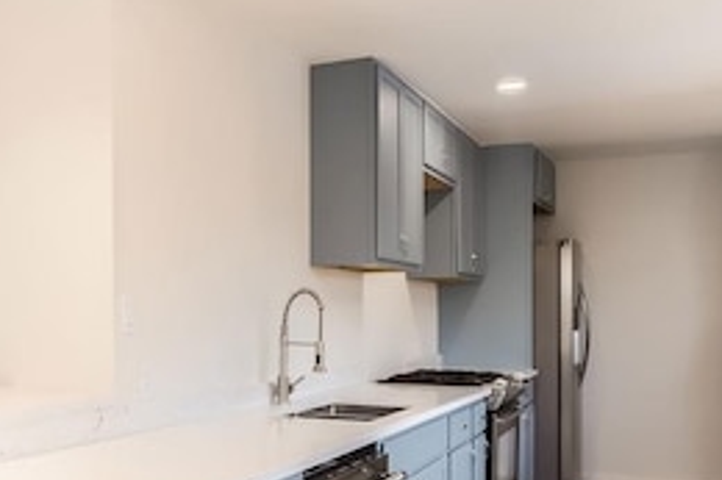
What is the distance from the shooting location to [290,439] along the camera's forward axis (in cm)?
240

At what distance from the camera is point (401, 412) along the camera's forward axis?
10.2 feet

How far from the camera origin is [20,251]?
2.49 m

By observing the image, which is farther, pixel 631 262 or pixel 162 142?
pixel 631 262

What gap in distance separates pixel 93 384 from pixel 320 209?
1.54 meters

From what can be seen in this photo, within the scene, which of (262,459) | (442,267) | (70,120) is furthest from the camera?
(442,267)

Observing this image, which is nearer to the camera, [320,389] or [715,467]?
[320,389]

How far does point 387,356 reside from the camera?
466cm

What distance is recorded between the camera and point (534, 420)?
5.33 metres

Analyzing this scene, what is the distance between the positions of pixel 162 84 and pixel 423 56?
1.37m

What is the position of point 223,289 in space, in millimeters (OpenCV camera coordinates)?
(-500, 183, 2996)

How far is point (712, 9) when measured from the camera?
3.26 m

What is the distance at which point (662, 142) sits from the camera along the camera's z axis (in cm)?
583

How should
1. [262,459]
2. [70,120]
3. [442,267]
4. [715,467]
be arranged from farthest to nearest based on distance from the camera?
[715,467]
[442,267]
[70,120]
[262,459]

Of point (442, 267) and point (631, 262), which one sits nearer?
point (442, 267)

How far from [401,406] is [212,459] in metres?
1.44

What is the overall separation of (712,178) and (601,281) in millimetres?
967

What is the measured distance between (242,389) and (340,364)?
910 millimetres

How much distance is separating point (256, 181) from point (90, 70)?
94 cm

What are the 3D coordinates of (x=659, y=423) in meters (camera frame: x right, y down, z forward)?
(2.01, 1.28, 6.09)

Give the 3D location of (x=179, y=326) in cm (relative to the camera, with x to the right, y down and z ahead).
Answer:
(-60, 29, 272)

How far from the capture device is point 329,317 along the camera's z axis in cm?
388

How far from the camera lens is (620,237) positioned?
629cm
